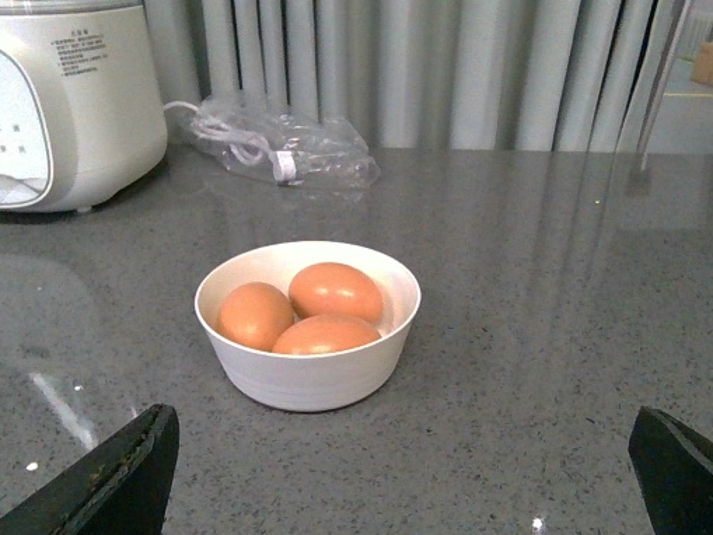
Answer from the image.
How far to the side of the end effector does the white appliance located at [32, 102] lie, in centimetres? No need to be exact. 25 cm left
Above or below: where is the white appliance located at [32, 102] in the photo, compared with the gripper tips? above
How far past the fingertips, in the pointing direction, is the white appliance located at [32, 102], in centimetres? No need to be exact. ~36 cm
